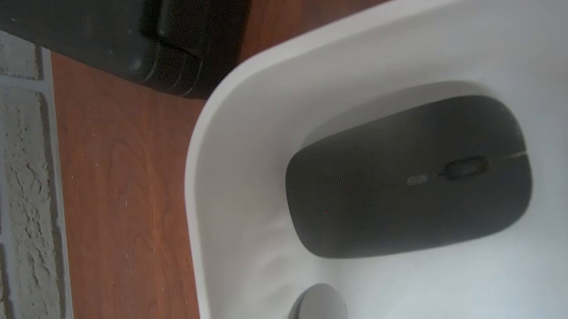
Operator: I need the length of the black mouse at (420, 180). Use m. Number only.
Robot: 0.109
